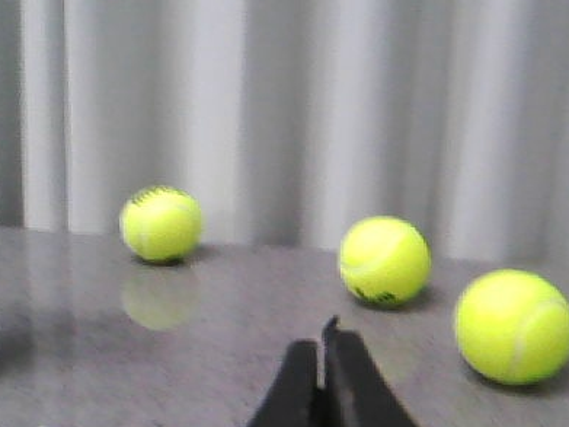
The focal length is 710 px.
Q: When you look at this photo, can you tell me which of the two, the point at (335, 24) or the point at (336, 349), is positioned farther away from the camera that took it?
(A) the point at (335, 24)
(B) the point at (336, 349)
A: A
Q: Estimate the true distance between the point at (335, 24) and the point at (336, 349).
(A) 32 cm
(B) 58 cm
A: B
Q: How far is it from the point at (64, 397) over to the point at (495, 107)?
(A) 42 cm
(B) 27 cm
A: A
Q: Give me the direct distance from the point at (122, 220) to the point at (26, 66).
(A) 20 cm
(B) 13 cm
A: A
Q: 50 cm: is the point at (26, 66) farther than that from the camera?
(A) No
(B) Yes
A: B
Q: What's the depth to the point at (64, 397)?
(A) 19 cm
(B) 87 cm
(C) 41 cm
A: C
Q: What depth does the camera see the point at (122, 220) at?
(A) 37 cm
(B) 63 cm
A: B
